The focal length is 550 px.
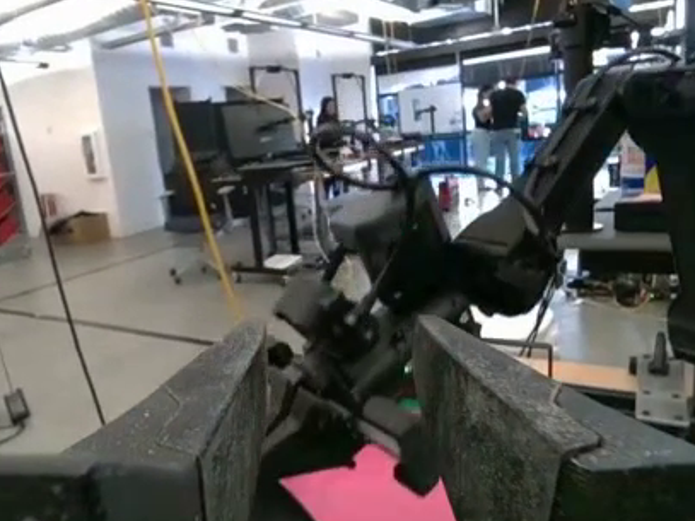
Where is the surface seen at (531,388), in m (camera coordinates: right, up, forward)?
(0.024, -0.017, 0.076)

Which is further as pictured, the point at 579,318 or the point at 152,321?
the point at 152,321

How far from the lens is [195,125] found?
442.5 cm

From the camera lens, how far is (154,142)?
6.260m

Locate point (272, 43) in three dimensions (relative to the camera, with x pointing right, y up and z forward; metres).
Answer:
(-0.795, 2.274, 5.710)

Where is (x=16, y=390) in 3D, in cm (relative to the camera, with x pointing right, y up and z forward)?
(-170.8, -67.1, 268.7)

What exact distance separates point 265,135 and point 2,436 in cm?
282.9

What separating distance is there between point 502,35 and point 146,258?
13.364ft

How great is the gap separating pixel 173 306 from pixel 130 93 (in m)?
3.245

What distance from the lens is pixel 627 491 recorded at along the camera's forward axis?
0.050 metres

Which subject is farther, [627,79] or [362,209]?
[627,79]

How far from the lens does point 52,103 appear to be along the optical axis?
6.006 meters

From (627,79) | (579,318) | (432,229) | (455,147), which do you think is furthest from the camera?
(455,147)

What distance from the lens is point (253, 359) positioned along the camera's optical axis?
8.5cm

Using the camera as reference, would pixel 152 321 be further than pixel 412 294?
Yes

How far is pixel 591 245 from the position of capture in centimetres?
98.6

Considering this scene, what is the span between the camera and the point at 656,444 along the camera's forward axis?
62 mm

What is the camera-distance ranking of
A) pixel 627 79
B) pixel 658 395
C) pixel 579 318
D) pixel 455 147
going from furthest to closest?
pixel 455 147
pixel 579 318
pixel 658 395
pixel 627 79

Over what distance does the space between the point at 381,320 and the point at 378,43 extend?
5.586 meters

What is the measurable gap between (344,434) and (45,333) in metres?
3.956

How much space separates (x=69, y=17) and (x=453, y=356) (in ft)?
21.656

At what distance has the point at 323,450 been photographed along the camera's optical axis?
36.2 centimetres

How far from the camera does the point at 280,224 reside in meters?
5.001
